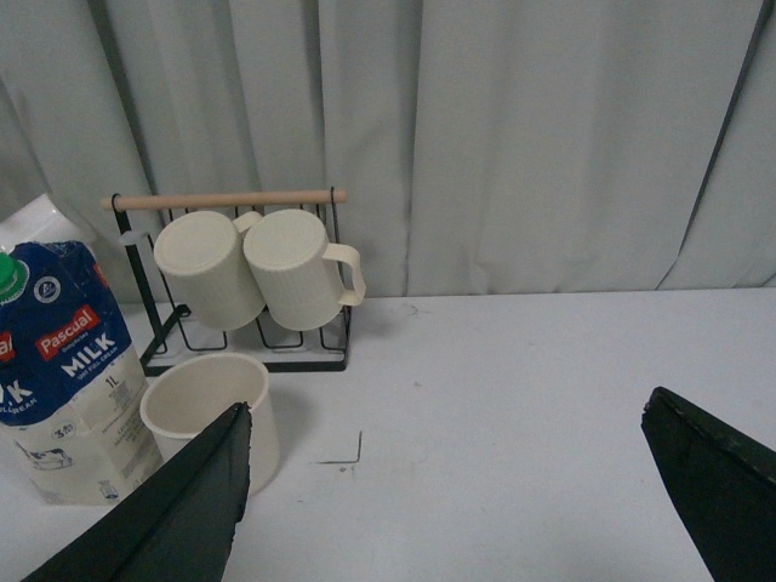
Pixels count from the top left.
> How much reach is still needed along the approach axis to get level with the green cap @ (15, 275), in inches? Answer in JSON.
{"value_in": 6.6}
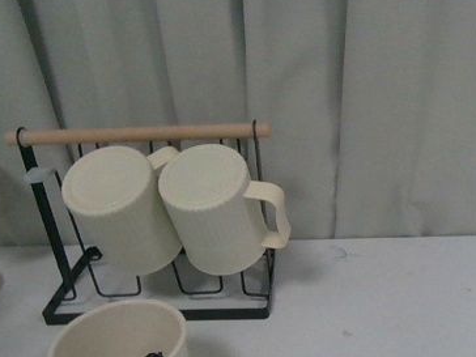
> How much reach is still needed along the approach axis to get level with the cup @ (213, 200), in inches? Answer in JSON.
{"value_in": 11.9}
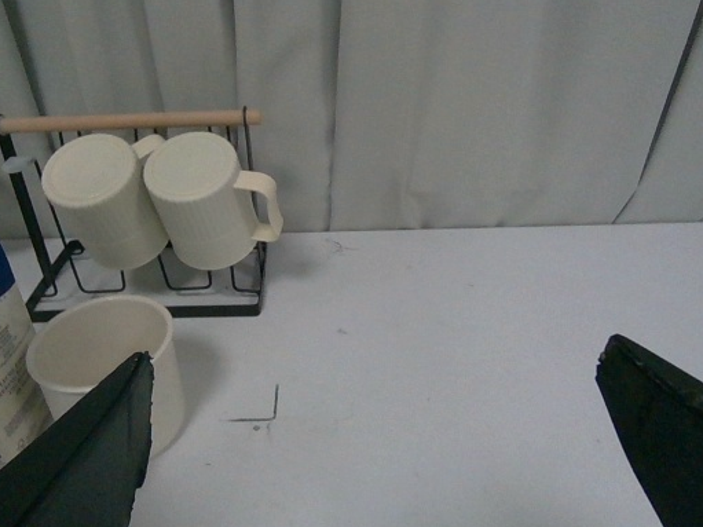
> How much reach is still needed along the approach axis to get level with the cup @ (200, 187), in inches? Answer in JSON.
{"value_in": 12.0}
